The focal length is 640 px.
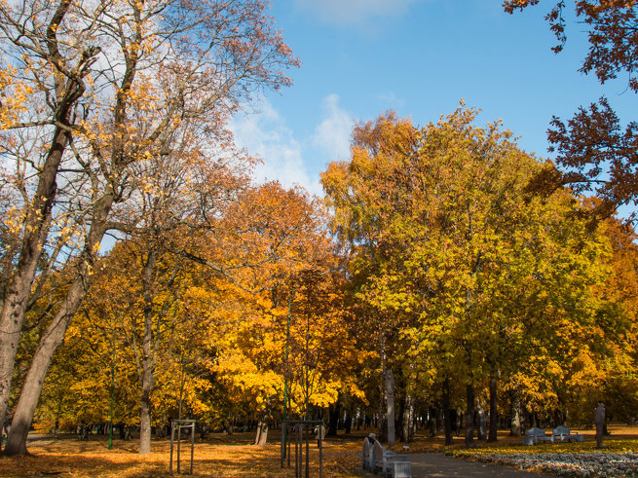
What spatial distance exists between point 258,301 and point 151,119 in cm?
888

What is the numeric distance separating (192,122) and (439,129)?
47.3 feet

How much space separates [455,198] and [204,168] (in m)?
13.9

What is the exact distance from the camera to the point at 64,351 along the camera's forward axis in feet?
112

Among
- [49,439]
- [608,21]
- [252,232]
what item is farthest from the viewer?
[49,439]

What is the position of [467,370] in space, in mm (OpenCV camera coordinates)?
(5630, 4952, 24166)

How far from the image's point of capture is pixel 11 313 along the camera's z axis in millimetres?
15775

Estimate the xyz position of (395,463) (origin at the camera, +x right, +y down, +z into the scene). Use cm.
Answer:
(183, 526, 1520)

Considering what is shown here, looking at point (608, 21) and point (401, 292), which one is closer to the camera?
point (608, 21)

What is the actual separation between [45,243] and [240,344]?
36.5 feet

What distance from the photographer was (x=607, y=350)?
2554 cm

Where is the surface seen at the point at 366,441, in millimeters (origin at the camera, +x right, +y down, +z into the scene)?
(1314, 5437, 17449)

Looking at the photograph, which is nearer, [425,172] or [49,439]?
[425,172]

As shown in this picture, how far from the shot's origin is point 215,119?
17684 mm

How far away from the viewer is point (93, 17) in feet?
51.7

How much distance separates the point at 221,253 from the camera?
737 inches

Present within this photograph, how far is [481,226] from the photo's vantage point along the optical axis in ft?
88.2

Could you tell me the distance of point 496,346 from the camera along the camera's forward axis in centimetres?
2402

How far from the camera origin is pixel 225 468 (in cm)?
1642

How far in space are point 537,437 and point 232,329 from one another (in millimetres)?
16143

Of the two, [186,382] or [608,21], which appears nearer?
[608,21]

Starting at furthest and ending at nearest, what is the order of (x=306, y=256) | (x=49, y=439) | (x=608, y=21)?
(x=49, y=439) > (x=306, y=256) > (x=608, y=21)

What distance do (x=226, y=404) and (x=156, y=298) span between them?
12.0 meters
